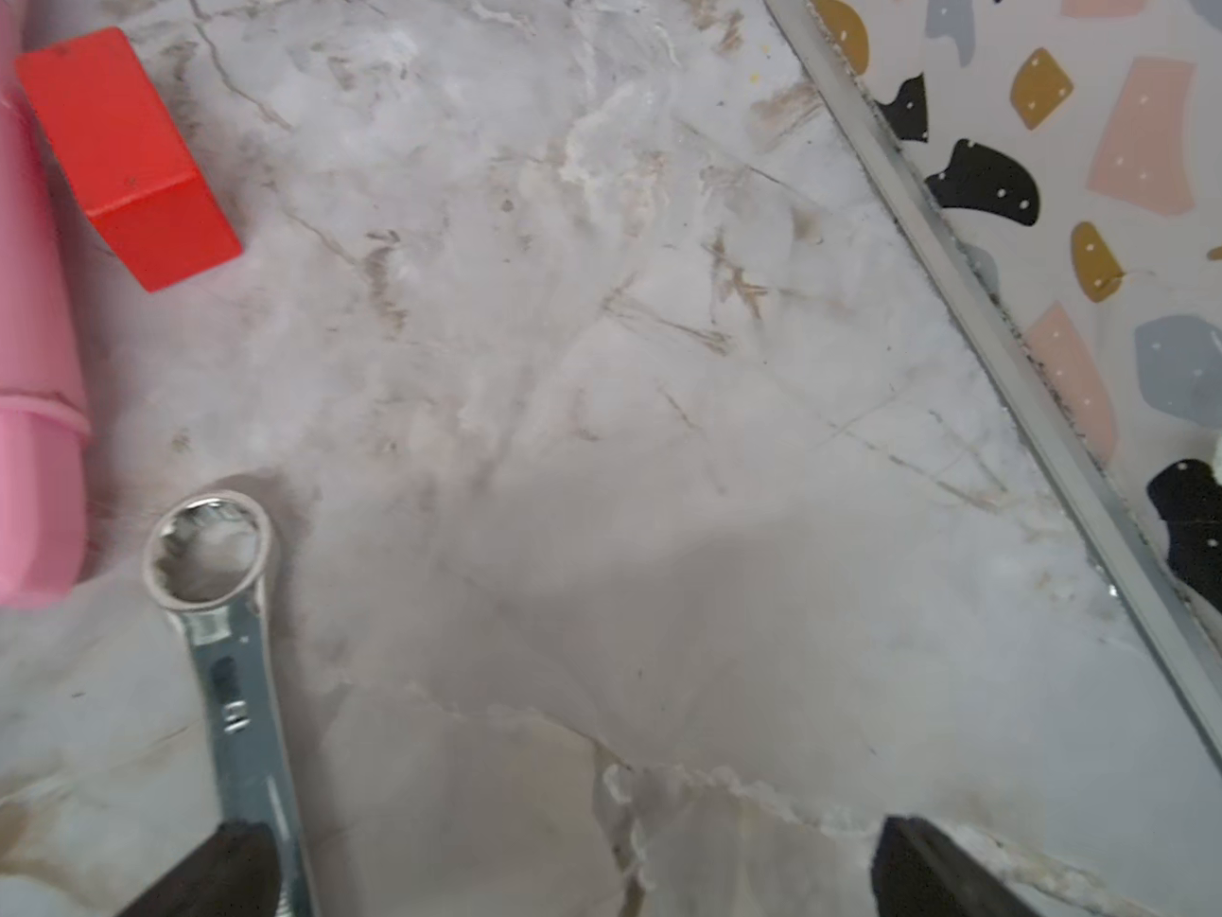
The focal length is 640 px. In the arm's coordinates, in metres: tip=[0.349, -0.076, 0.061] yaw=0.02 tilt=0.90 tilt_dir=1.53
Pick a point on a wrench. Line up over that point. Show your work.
Wrench: at (218, 608)
Spot straight below the gripper: (565, 837)
Offset right in the image ≈ -0.081 m
Offset up in the image ≈ 0.044 m
Image right, in the arm's axes = (cos(yaw), sin(yaw)) = (cos(0.02), sin(0.02)) = (1.000, 0.020)
Image up, in the arm's axes = (-sin(yaw), cos(yaw)) = (-0.020, 1.000)
Move = offset right × image right + offset up × image up = -0.081 × (1.000, 0.020) + 0.044 × (-0.020, 1.000) = (-0.082, 0.042) m
Goal = tip + move = (0.349, -0.076) + (-0.082, 0.042) = (0.267, -0.034) m
Distance to move = √((-0.082)² + 0.042²) = 0.092 m
Lined up already (within 0.02 m)? 0.092 ≥ 0.02, so no
